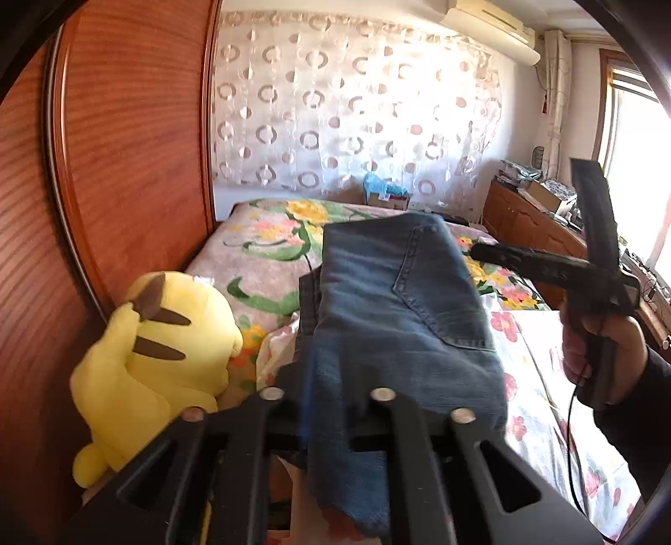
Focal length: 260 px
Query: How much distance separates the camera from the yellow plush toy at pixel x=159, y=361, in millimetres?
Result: 301 millimetres.
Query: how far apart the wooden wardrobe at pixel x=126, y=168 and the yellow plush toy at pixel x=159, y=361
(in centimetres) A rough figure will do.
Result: It comes to 43 centimetres.
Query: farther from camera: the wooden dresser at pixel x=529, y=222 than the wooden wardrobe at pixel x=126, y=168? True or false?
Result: True
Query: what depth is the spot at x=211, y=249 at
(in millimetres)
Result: Somewhere near 808 millimetres.
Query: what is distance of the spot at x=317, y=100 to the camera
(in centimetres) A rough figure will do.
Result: Somewhere near 145 centimetres.
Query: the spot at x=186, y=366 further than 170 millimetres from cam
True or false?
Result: True
